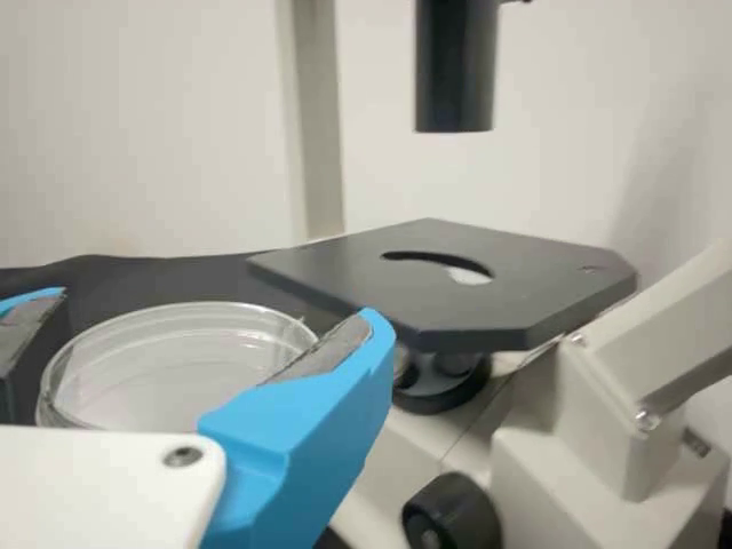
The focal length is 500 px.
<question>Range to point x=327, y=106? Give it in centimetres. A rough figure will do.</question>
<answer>Roughly 42 centimetres.</answer>
